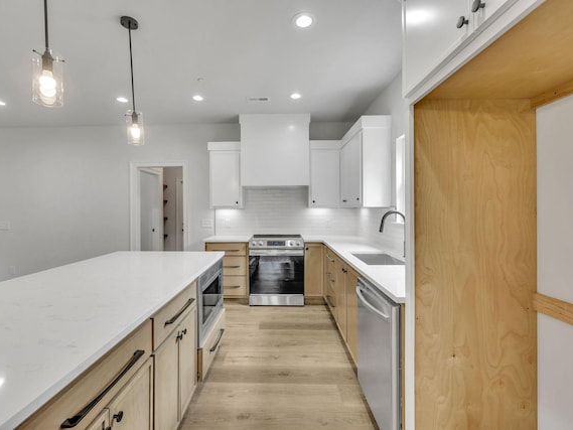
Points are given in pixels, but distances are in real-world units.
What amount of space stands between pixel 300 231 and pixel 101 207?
10.8 feet

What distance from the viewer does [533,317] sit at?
120cm

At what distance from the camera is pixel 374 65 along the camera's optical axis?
2556 millimetres

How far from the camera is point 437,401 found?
120cm

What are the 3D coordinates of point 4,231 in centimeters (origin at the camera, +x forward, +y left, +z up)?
(421, 466, -27)

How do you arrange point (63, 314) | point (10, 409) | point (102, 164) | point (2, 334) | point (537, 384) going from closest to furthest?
point (10, 409) → point (2, 334) → point (63, 314) → point (537, 384) → point (102, 164)

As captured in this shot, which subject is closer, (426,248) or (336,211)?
(426,248)

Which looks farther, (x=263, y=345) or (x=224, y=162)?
(x=224, y=162)

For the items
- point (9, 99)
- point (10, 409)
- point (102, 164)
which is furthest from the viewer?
point (102, 164)

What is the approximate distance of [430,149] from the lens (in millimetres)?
1199

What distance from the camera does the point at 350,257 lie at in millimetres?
2313

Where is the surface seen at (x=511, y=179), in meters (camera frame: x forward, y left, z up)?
(1.20, -0.99, 0.16)

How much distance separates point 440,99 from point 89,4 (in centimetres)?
224

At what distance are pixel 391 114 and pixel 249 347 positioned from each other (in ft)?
9.21

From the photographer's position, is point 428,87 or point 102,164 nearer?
point 428,87

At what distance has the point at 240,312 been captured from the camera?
11.0ft

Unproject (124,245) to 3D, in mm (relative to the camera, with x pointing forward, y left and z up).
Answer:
(4276, 2683, -498)

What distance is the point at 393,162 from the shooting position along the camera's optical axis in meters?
2.87

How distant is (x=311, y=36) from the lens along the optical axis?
2083mm

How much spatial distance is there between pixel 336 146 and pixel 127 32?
275 cm

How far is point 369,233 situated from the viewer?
3.60 meters

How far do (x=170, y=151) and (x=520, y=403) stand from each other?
4601mm

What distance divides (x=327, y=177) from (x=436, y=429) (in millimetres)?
3106
